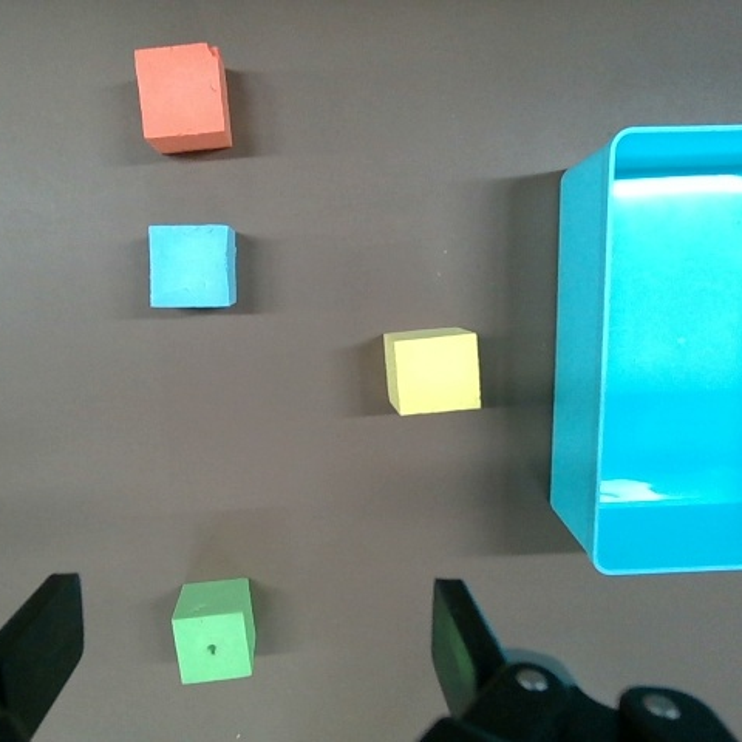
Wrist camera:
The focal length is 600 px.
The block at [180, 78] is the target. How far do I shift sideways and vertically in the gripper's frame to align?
7.5 cm to the left; 24.1 cm up
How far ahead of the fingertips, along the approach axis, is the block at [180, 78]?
29.8 cm
